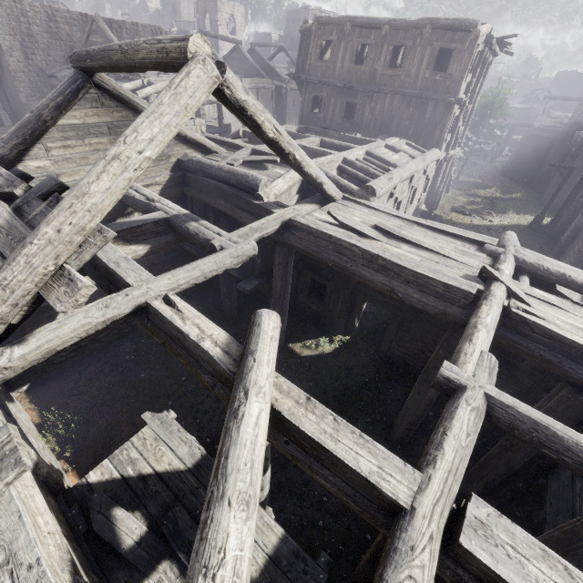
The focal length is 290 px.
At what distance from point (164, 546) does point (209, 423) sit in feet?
13.4

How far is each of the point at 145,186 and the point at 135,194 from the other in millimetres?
1235

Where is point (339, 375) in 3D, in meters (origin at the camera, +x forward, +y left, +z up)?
(10.13, -1.66, -2.93)

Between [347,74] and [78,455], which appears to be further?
[347,74]

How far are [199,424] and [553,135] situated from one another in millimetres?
43761

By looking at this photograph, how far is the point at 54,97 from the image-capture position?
637cm

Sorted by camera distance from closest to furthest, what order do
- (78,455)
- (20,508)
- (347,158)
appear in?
(20,508)
(78,455)
(347,158)

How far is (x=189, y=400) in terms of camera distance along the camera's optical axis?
9102 mm

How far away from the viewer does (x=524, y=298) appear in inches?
221

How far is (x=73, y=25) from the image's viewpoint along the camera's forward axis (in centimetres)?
2733

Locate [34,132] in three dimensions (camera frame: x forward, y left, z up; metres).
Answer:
(6.25, 5.52, 3.41)

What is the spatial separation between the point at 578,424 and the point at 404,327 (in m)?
4.97

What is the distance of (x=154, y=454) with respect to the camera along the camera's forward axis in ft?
18.4

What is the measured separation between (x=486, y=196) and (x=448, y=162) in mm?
12148

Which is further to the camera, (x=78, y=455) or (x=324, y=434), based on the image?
(x=78, y=455)

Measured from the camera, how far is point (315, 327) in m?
11.9

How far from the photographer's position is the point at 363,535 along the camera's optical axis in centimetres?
702

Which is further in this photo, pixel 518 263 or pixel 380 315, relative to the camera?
pixel 380 315

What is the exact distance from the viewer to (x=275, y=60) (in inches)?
2172

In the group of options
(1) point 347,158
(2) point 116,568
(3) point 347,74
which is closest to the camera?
(2) point 116,568

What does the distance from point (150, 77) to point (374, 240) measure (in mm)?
23226

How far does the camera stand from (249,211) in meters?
8.10

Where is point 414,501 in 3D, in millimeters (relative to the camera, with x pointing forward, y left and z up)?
(2719, -1143, -1958)
